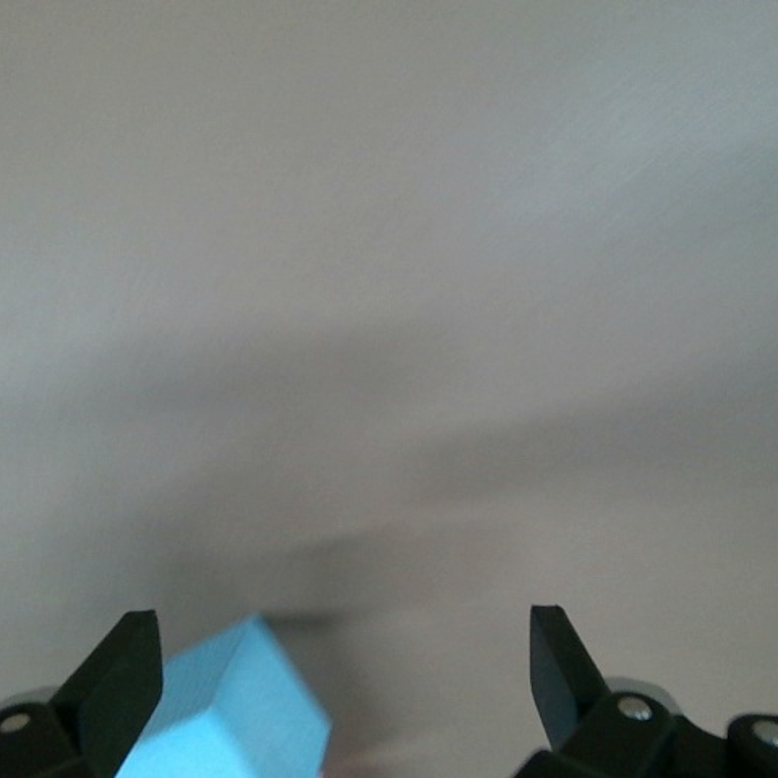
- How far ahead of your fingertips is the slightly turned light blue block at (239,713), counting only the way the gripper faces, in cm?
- Roughly 5.5 centimetres ahead of the tips.
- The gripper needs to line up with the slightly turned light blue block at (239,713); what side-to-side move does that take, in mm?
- Maybe 43 millimetres left.
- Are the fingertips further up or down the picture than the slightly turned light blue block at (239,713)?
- In the picture, the fingertips appear further up.
